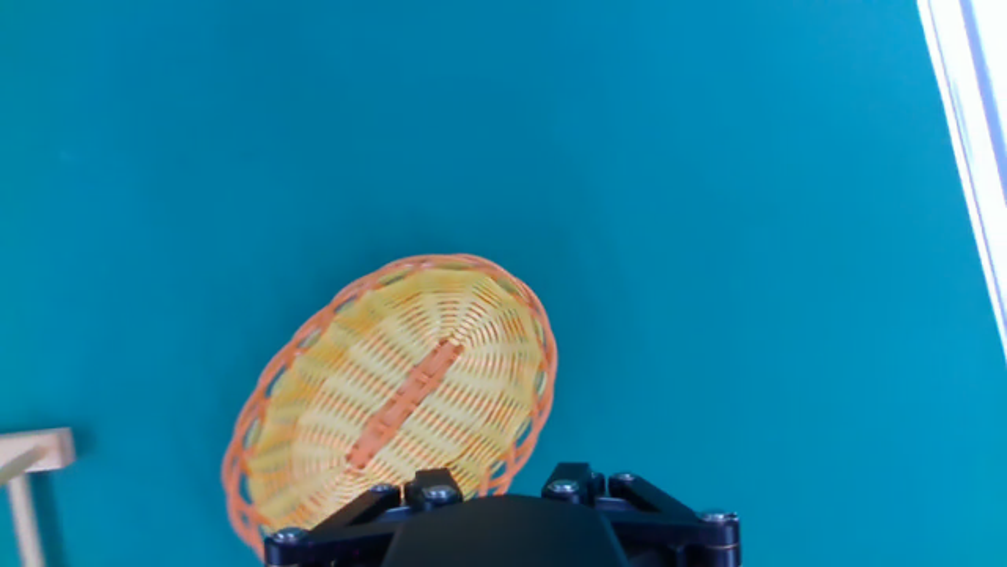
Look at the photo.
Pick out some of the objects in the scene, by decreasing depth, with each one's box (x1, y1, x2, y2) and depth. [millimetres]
- yellow wicker basket: [222, 255, 557, 554], 410 mm
- light wooden object: [0, 428, 76, 567], 399 mm

